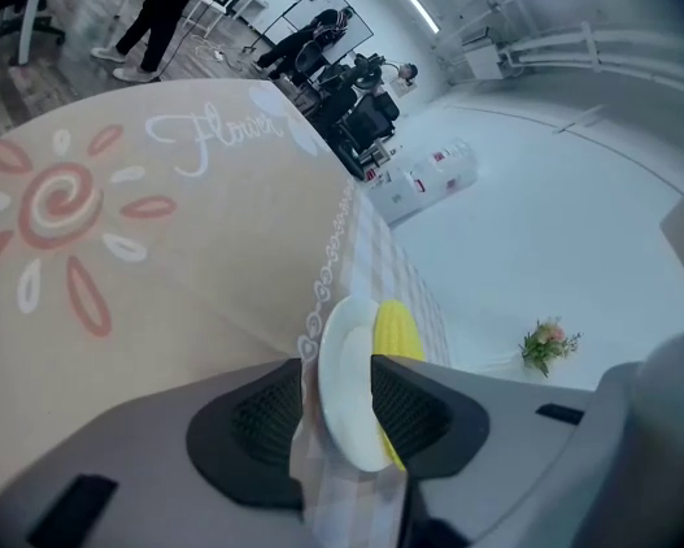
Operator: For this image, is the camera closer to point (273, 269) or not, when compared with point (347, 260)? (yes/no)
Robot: Yes
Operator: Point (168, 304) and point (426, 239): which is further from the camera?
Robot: Point (426, 239)
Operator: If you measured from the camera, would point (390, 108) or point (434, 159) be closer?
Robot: Point (434, 159)
